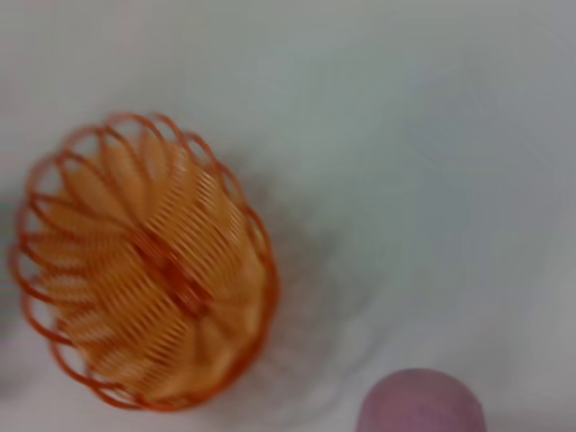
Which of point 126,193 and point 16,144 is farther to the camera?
point 16,144

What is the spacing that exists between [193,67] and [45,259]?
0.540 ft

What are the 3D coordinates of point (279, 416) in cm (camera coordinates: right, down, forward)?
(-0.7, 9.4, 26.0)

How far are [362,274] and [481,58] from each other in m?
0.14

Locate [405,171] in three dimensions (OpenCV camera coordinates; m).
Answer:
(0.060, -0.025, 0.294)

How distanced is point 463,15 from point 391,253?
0.16 metres

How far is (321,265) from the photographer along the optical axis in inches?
11.32

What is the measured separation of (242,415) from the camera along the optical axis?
26.6 centimetres

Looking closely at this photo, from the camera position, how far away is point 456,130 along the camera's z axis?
11.63 inches

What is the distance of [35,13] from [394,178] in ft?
1.20

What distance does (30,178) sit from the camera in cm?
37.2

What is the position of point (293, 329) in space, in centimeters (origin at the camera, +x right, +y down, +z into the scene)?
(0.0, 5.7, 27.7)

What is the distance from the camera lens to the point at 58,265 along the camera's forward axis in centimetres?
31.2

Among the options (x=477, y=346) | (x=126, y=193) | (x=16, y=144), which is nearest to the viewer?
(x=477, y=346)

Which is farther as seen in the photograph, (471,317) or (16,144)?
(16,144)

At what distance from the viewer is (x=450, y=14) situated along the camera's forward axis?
331 millimetres

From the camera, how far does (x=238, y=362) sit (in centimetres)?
26.9

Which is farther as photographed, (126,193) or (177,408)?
(126,193)

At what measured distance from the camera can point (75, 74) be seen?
0.42 m

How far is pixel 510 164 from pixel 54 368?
273mm

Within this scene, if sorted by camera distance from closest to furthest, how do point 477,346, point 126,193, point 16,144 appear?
1. point 477,346
2. point 126,193
3. point 16,144

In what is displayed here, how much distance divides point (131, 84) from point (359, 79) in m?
0.17

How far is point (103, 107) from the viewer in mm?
395
